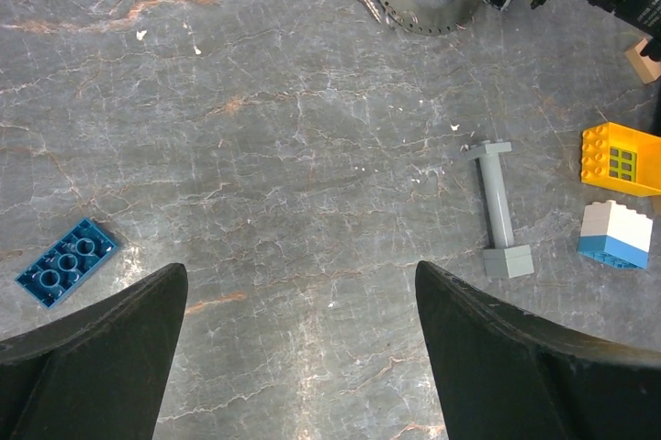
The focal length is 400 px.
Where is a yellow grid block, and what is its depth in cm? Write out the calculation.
Pixel: (608, 137)
Edge pixels: (619, 190), (634, 130)
Apparent span = sqrt((634 - 619)^2 + (190 - 130)^2) = 62 px
True span: about 7.1 cm
Distance = focal length * true span / apparent span = 400 * 7.1 / 62 = 45.8 cm
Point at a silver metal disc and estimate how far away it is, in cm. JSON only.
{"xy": [423, 18], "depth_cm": 41.9}
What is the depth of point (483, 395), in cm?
9.3
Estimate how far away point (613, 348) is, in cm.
7.2
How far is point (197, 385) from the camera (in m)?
0.325
